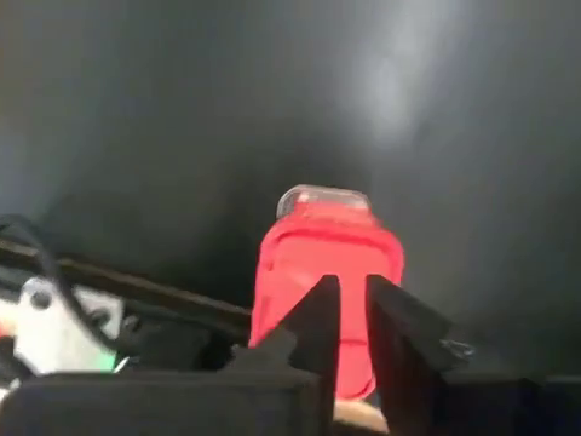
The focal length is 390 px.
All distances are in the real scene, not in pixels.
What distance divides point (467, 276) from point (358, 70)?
124 mm

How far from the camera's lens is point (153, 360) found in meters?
0.17

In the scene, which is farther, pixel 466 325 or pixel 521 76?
pixel 466 325

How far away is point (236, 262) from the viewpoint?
0.21m

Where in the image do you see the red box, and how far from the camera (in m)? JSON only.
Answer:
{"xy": [332, 230], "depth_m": 0.122}

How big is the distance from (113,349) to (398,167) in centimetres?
16.2

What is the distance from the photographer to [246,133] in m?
0.20

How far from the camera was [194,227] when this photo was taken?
20.9cm

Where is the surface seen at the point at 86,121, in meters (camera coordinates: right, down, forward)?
(-0.100, -0.047, 0.199)

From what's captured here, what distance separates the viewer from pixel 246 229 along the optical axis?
208 millimetres

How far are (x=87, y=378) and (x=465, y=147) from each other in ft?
0.65

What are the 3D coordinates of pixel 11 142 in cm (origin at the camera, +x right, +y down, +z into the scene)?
(-13.8, -3.8, 20.3)

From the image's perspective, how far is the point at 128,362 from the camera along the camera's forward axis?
17.1 centimetres

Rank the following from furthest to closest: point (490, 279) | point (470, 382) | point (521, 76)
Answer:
point (490, 279), point (521, 76), point (470, 382)

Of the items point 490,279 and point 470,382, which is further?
point 490,279

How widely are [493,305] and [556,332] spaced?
0.139ft

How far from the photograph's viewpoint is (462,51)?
18.4cm

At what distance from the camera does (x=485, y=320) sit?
8.48 inches
